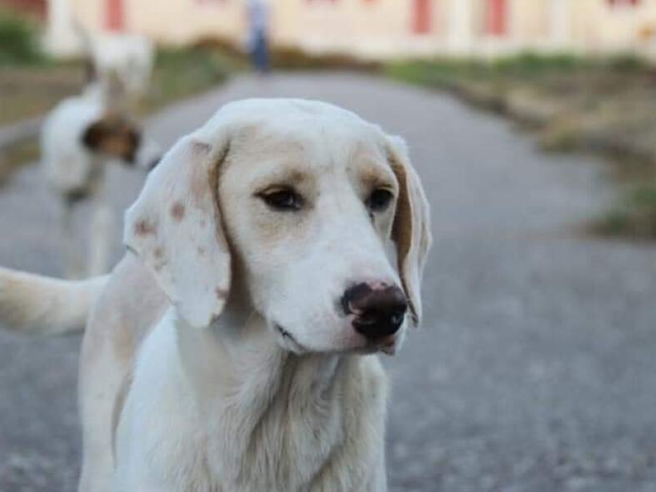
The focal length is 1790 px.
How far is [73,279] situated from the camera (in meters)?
9.74

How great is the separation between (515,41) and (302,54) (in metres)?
9.84

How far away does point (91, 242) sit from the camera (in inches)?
375

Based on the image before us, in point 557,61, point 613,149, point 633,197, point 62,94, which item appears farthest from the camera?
point 557,61

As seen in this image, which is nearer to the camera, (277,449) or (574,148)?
(277,449)

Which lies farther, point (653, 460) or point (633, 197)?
point (633, 197)

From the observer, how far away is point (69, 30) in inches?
2092

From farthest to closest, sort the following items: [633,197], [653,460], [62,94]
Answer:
[62,94], [633,197], [653,460]

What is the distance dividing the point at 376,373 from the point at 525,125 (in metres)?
21.4

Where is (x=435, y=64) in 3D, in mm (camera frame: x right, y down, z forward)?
(2678, -4512, 44420)

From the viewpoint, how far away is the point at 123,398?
3725 millimetres

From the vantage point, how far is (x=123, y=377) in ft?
12.5

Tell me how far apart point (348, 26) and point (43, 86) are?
30.1m

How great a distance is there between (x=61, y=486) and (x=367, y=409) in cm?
236

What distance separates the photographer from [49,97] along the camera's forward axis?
81.7ft

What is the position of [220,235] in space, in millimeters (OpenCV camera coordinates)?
(-192, -19, 3177)

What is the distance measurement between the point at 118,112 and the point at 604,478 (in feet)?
16.9

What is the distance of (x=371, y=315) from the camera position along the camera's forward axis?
2932 millimetres

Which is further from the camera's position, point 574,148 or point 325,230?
point 574,148

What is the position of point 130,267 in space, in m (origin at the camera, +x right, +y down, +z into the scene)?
(-0.43, 0.05, 3.87)

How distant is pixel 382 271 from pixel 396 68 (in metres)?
42.9

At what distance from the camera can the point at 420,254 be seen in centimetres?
344

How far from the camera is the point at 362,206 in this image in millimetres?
3145
